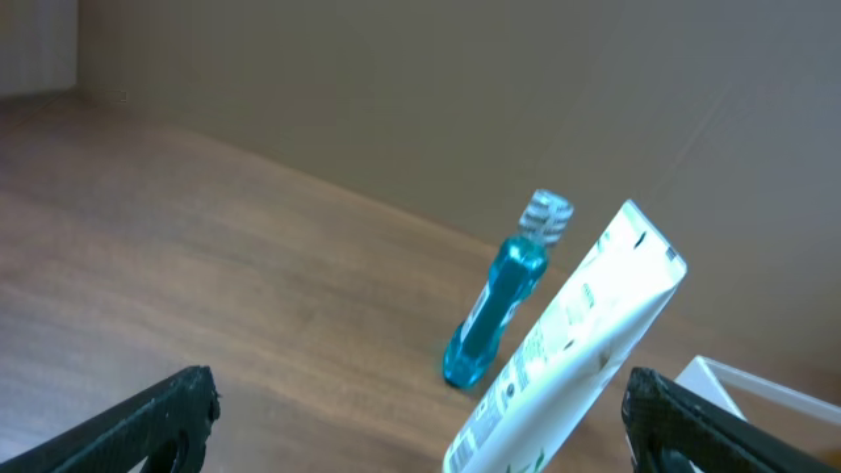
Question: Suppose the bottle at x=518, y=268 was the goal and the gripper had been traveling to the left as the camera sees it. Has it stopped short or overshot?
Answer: overshot

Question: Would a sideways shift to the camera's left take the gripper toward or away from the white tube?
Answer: away from

